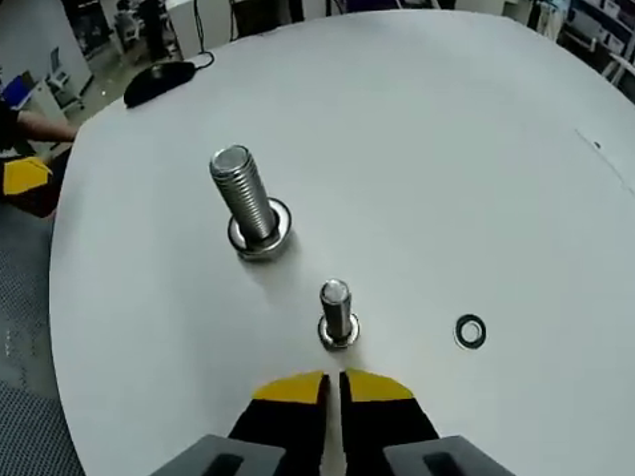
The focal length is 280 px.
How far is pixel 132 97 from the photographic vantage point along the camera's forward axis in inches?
11.34

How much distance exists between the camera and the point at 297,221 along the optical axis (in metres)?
0.169

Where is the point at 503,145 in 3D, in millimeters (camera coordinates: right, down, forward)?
(160, -82, 195)

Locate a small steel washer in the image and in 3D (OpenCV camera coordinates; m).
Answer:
[470,330], at (0.079, 0.047, 0.125)

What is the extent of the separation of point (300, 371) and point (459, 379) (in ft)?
0.260

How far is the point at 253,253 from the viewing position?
14.4cm

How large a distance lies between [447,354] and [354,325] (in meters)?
0.050

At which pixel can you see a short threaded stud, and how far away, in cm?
[336,313], 8.7 cm

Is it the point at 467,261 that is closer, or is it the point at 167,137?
the point at 467,261

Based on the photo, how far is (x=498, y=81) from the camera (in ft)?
0.851

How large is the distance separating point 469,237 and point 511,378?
0.087 meters

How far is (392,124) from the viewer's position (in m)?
0.212

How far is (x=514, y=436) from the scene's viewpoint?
90mm

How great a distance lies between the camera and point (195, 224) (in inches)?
6.92

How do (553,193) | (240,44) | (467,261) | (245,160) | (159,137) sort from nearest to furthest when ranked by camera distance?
(245,160) → (467,261) → (553,193) → (159,137) → (240,44)

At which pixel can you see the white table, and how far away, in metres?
(479, 130), 0.205 metres

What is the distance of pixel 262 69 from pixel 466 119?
234mm

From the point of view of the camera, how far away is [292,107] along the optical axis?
0.774ft

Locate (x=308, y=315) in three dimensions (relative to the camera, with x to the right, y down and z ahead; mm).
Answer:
(-5, 39, 138)

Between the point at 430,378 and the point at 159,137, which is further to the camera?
the point at 159,137
